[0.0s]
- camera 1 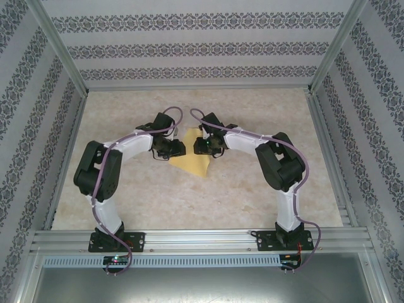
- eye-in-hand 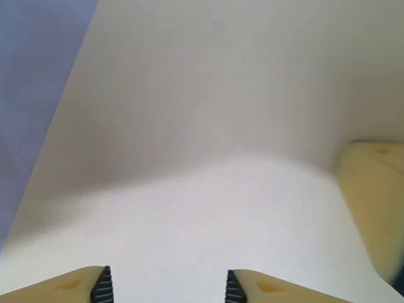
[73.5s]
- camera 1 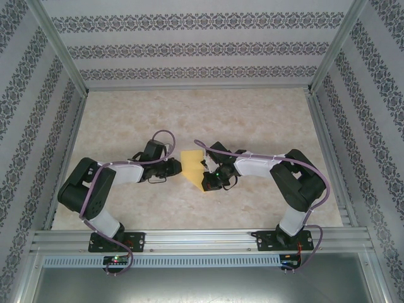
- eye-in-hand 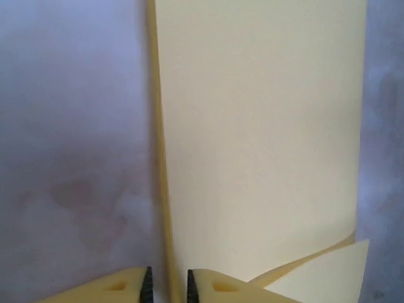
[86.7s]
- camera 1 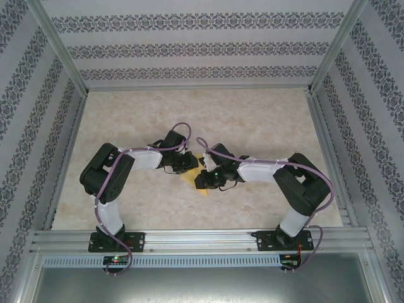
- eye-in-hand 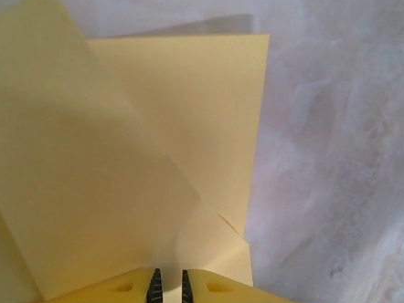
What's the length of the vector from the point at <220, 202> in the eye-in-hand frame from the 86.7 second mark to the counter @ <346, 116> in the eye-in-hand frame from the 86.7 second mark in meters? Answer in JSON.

{"result_m": 0.071}

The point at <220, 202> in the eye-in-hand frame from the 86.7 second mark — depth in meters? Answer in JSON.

{"result_m": 0.102}

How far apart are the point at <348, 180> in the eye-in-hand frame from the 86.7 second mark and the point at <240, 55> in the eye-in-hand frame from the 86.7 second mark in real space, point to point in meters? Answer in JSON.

{"result_m": 0.096}

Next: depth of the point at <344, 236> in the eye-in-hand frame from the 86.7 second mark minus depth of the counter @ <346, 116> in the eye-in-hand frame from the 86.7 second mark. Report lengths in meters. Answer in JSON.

{"result_m": 0.033}

